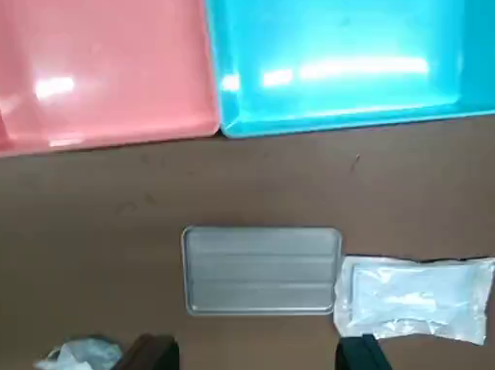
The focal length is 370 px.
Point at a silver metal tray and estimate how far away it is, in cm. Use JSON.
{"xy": [247, 271], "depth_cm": 57.2}
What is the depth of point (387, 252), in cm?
56.9
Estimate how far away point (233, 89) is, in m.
0.483
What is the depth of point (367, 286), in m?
0.559
